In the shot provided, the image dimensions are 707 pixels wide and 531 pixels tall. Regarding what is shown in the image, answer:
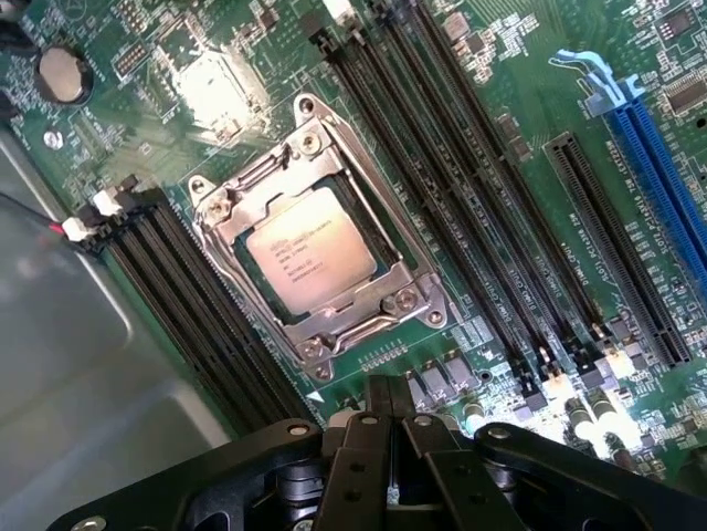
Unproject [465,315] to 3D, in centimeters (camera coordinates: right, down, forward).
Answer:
(4.5, 1.8, 17.2)

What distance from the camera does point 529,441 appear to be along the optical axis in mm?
99

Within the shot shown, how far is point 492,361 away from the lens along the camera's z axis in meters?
0.176

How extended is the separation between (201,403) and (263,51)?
161 mm

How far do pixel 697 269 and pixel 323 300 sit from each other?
0.428 feet

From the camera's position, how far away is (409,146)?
15.7 centimetres

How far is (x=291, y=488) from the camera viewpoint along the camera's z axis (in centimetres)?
10.1

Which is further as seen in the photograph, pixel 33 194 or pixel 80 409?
pixel 33 194

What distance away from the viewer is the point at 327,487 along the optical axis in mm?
79

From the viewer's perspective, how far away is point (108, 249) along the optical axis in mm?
193

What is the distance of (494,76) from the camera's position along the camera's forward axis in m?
0.148

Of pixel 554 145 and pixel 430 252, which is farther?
pixel 430 252

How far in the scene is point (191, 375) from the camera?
0.208 meters

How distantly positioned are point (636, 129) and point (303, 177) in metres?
0.112

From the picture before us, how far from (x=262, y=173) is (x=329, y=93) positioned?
39 mm

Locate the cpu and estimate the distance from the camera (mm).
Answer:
(310,251), 170 mm

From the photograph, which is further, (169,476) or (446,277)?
(446,277)

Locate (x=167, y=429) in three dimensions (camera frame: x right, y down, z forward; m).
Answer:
(-0.083, 0.071, 0.192)
